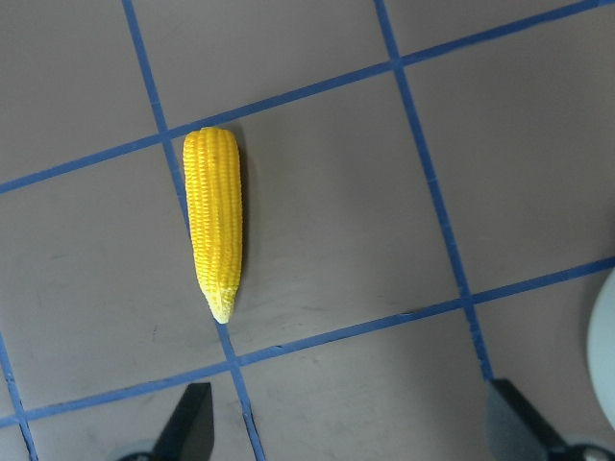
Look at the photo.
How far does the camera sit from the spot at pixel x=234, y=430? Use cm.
45.1

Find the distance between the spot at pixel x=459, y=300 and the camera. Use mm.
427

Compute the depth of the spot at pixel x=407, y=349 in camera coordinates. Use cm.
43.3

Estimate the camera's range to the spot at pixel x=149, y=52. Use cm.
44.5

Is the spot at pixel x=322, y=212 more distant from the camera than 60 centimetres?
Nope.

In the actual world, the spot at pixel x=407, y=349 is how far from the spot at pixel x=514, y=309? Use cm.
10.8

